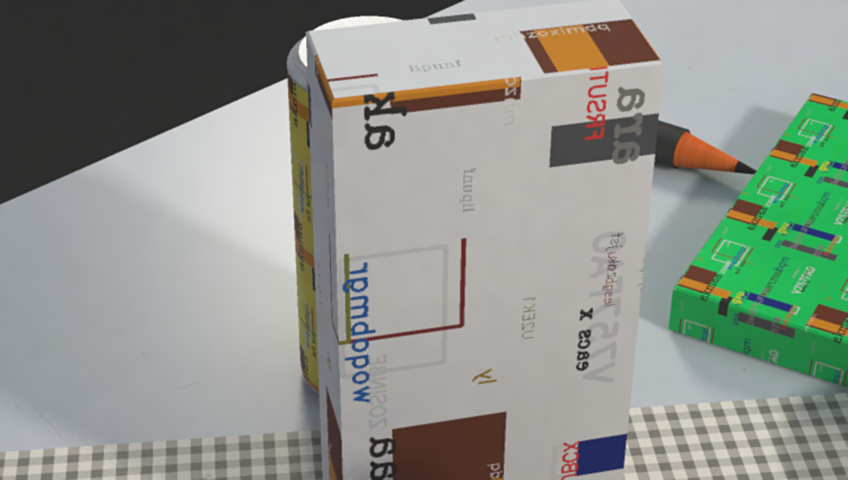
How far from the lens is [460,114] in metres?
0.465

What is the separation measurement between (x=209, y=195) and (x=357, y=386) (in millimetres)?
238

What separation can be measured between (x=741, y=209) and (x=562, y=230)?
0.210 m

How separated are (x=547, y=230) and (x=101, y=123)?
1520 mm

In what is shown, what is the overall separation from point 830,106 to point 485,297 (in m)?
0.303

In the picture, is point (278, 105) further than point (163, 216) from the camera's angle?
Yes

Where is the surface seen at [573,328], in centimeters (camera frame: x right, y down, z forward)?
(4.5, 2.6, 51.8)

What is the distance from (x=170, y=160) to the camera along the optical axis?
75.2 cm

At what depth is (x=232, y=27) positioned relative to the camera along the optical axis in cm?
214.0

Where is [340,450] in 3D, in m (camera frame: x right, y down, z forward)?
(-0.025, 0.064, 0.528)

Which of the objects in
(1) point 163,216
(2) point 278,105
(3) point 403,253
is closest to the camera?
(3) point 403,253

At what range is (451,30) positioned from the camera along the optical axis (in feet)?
1.587

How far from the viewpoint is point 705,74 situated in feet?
2.673

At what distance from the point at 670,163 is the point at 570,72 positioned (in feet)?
0.930

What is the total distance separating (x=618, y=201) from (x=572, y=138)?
0.091ft

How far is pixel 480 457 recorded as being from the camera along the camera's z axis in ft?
1.770

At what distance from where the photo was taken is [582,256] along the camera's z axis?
50.3 centimetres

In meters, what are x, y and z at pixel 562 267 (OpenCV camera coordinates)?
(0.040, 0.008, 0.503)

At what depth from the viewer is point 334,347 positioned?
51.1 cm

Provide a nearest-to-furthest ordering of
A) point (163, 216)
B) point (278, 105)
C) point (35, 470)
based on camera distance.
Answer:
point (35, 470) → point (163, 216) → point (278, 105)

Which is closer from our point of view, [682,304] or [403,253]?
[403,253]

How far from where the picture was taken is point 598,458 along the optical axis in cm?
55.2

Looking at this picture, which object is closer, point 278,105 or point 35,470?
point 35,470
